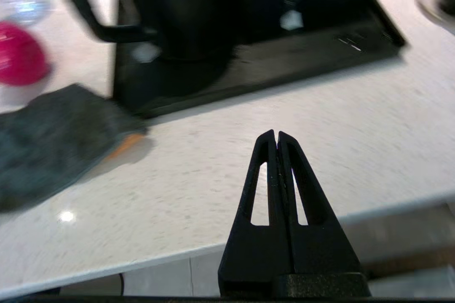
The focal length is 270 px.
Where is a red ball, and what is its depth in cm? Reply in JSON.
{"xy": [15, 66], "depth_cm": 33.9}
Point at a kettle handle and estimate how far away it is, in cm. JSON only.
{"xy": [120, 34], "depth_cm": 30.1}
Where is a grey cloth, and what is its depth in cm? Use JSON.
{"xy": [47, 140], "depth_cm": 29.5}
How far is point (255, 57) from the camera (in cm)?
33.8
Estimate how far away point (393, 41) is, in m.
0.316
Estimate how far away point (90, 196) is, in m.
0.296
